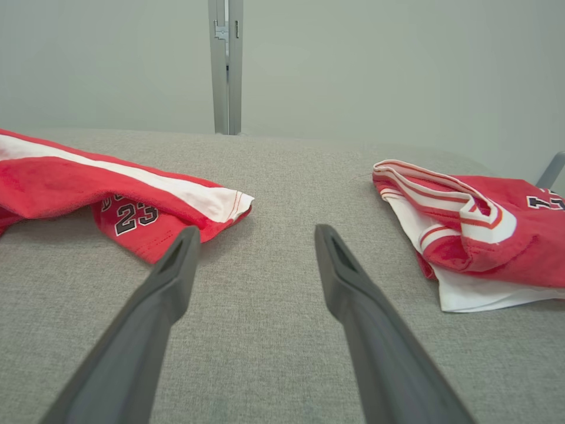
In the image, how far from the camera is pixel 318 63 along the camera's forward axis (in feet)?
2.246

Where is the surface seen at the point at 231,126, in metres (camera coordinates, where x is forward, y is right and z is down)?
(0.750, -0.135, -0.223)

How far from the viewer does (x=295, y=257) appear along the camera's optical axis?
0.236 meters

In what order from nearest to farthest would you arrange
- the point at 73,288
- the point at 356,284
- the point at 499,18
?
the point at 356,284, the point at 73,288, the point at 499,18

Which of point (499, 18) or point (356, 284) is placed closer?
point (356, 284)

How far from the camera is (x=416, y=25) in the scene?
652mm

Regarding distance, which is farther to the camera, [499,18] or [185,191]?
[499,18]

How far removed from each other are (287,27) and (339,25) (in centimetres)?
11.4

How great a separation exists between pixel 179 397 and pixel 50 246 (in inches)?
6.43

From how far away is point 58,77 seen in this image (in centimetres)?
62.3

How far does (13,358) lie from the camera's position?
0.138m

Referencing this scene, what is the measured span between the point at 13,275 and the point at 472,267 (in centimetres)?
31.6

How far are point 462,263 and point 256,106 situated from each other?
636 mm

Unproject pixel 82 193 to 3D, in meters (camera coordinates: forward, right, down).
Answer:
(0.203, -0.152, -0.014)

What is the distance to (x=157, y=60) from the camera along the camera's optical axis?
2.091 ft

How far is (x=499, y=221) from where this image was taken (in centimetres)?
21.7

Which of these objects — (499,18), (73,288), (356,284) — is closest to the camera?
(356,284)

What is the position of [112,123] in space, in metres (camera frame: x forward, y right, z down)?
(0.703, -0.443, -0.231)

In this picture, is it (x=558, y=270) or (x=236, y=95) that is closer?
(x=558, y=270)

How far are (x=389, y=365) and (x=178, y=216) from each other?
7.50 inches

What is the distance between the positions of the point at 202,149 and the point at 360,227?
0.733 ft

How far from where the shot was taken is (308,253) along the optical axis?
0.792 ft

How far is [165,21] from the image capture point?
59.6cm
